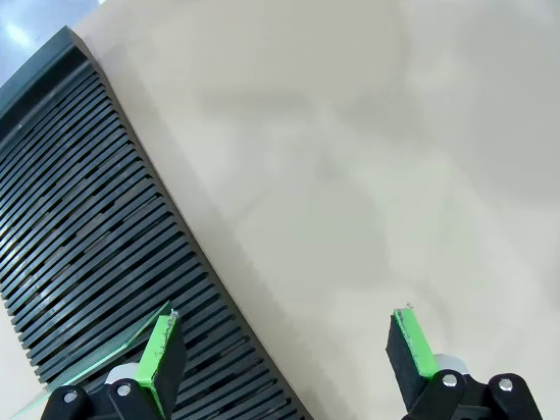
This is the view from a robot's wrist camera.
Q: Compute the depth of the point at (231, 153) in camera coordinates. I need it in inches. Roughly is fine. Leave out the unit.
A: 10
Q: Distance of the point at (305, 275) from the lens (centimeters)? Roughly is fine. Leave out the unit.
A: 24
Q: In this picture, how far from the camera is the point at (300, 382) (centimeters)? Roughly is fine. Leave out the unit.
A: 23
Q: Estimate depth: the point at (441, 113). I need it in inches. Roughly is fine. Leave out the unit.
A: 10
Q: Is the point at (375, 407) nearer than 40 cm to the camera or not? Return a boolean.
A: True
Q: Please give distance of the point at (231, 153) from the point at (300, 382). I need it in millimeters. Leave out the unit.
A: 166
